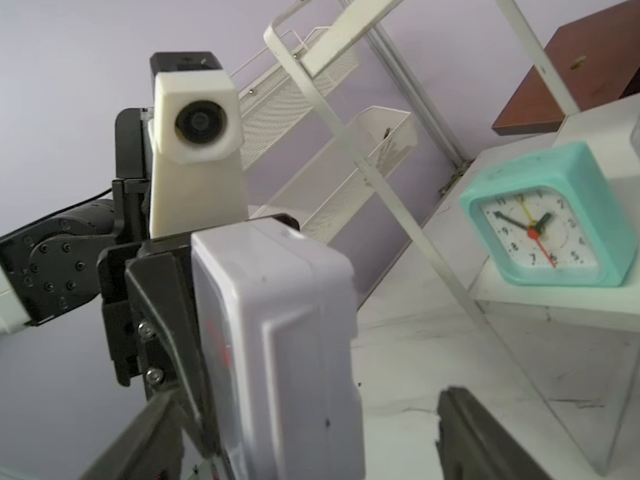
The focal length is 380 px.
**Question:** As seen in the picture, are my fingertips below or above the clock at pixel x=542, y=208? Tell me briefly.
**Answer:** In the picture, the fingertips are below the clock at pixel x=542, y=208.

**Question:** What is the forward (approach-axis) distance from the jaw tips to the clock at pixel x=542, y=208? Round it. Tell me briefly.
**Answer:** Around 0.11 m forward.

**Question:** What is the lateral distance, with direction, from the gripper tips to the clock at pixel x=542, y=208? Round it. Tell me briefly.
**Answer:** Roughly 0.12 m right for the clock at pixel x=542, y=208.

